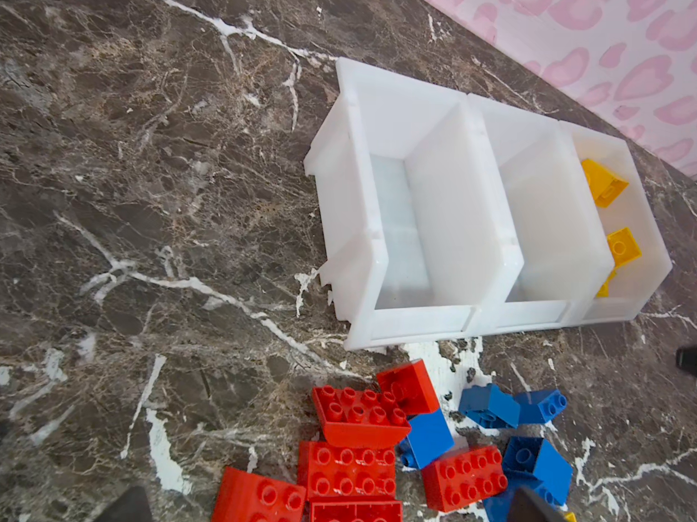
(1) To move the view from the blue brick near (541, 405) over to the blue lego near (430, 440), should the camera pan right or left?
Solution: left
(2) Suppose the picture is spun 180°: on which side of the blue brick near (541, 405) does the blue lego near (430, 440) land, left or right?
Solution: right
